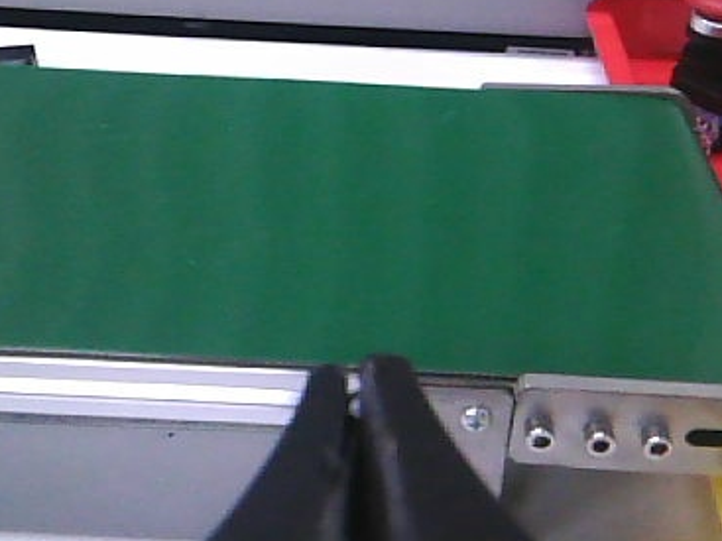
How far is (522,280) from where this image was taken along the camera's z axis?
27.4 cm

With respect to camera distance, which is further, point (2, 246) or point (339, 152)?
point (339, 152)

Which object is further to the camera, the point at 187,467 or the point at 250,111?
the point at 250,111

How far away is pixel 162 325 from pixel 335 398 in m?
0.16

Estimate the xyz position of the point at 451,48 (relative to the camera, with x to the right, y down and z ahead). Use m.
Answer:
(0.052, -0.127, 0.543)

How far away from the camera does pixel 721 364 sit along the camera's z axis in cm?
24.9

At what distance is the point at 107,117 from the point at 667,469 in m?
0.21

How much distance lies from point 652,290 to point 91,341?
15.2cm

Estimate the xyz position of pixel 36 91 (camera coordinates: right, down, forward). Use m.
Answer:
(-0.118, -0.065, 0.347)

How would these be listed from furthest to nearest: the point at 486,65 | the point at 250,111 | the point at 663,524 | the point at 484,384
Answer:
the point at 486,65 > the point at 250,111 > the point at 663,524 > the point at 484,384

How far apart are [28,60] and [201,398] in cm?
29.9

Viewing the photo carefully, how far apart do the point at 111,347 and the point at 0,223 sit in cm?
6.7

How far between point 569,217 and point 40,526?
0.18 meters

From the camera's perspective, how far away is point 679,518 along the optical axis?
0.29 metres

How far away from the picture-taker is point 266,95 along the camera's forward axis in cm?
35.0

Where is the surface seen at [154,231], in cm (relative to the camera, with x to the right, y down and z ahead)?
(-6.1, -1.2, 28.7)

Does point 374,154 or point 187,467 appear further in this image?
point 374,154

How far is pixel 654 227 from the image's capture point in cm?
29.6

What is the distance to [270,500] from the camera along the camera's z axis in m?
0.08

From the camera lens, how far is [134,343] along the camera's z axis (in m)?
0.25

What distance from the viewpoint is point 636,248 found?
11.31 inches

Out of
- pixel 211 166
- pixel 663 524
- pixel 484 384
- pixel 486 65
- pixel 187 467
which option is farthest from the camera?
pixel 486 65

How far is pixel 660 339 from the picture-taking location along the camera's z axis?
25.6cm
